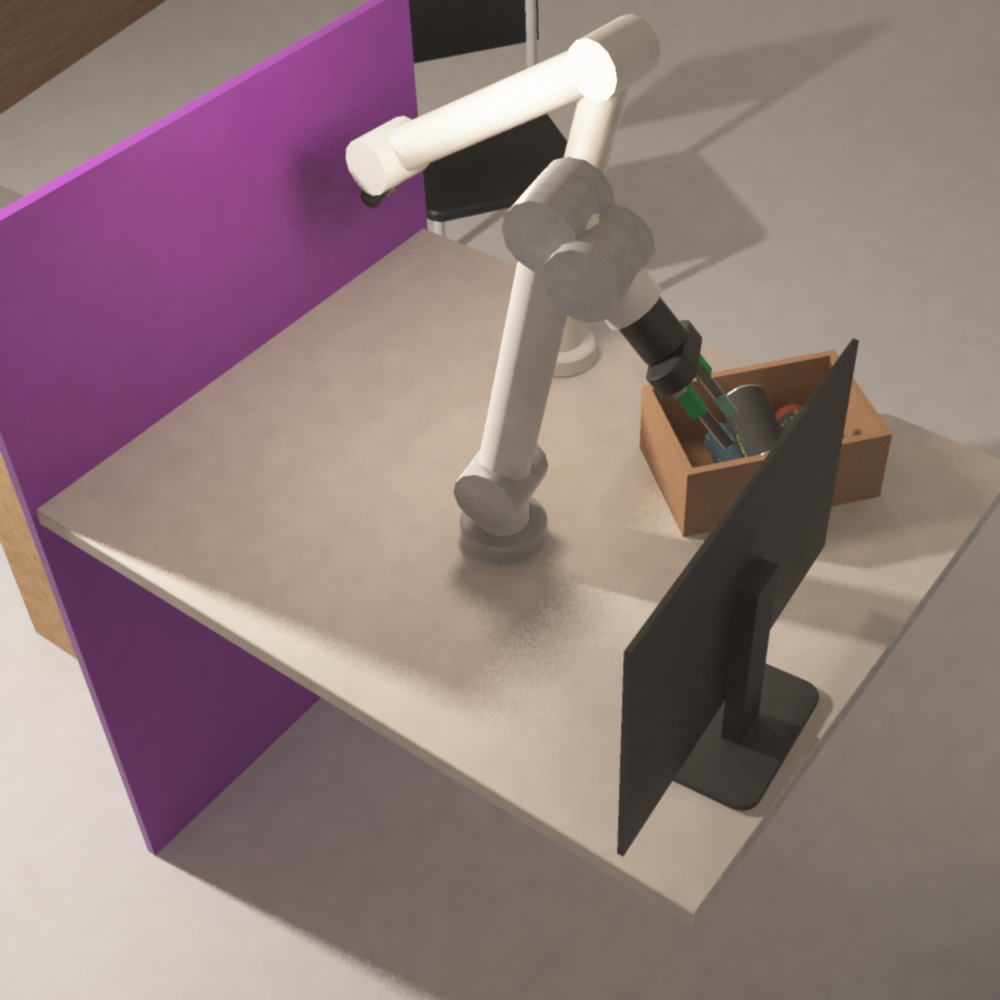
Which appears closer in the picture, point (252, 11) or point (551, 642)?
point (551, 642)

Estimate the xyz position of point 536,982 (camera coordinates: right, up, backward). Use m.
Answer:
(0.064, -0.850, -2.546)

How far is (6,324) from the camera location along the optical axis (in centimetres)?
195.7

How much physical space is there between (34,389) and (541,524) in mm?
742

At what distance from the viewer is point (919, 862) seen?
269.1 centimetres

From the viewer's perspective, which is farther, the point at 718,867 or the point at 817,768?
the point at 817,768

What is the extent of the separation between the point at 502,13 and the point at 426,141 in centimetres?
176.2

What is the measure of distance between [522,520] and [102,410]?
2.192 ft

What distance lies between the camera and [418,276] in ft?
8.33

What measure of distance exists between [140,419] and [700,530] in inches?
34.71

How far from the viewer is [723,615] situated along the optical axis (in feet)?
5.22

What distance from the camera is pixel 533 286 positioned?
66.48 inches

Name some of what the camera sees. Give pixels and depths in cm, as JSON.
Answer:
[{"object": "monitor", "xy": [731, 631], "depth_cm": 164.8}]

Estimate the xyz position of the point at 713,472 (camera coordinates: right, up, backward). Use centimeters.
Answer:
(29.2, 3.8, -197.6)

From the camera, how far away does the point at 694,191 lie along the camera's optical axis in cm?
439.7

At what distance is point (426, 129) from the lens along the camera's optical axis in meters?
2.05

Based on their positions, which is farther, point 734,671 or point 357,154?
point 357,154

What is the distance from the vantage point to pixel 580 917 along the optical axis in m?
2.63
